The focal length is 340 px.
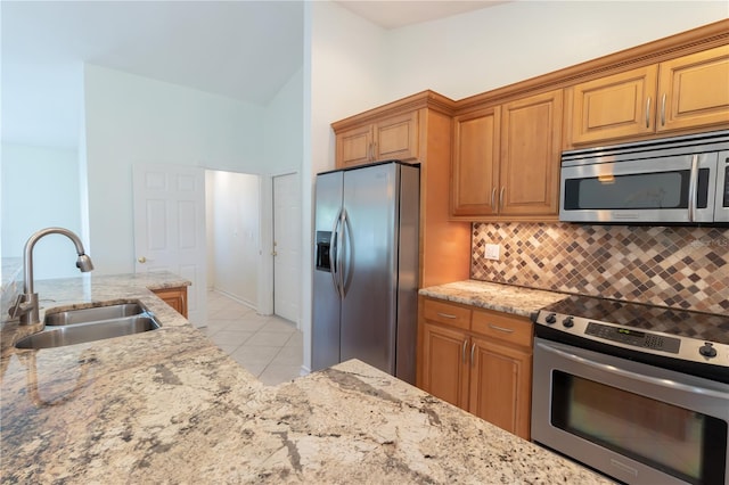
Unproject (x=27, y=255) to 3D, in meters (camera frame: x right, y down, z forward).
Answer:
(-1.42, 0.06, 1.45)

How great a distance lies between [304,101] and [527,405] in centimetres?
279

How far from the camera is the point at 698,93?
1640 millimetres

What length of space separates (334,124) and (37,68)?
3.38 metres

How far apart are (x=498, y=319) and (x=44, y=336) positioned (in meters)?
2.29

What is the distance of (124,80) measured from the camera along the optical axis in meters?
3.88

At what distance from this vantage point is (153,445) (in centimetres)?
70

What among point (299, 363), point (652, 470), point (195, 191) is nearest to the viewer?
point (652, 470)

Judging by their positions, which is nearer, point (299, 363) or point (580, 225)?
point (580, 225)

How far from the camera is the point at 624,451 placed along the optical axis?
161 cm

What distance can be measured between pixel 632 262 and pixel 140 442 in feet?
8.24

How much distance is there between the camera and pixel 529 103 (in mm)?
2193

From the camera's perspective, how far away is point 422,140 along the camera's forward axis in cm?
239

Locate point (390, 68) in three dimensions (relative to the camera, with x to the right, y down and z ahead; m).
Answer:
(0.25, -1.71, 3.38)

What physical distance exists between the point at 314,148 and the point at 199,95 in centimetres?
252

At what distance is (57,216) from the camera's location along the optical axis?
22.1 feet

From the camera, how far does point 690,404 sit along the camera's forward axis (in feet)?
4.63

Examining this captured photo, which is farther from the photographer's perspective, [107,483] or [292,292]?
[292,292]

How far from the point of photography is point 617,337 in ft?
5.20

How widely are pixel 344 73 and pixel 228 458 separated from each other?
309 cm

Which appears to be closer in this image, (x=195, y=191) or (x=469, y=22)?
(x=469, y=22)

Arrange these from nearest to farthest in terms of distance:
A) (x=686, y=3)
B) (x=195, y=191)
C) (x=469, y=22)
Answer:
(x=686, y=3) → (x=469, y=22) → (x=195, y=191)

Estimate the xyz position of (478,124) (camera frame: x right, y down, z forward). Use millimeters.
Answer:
(814, -838, 2439)
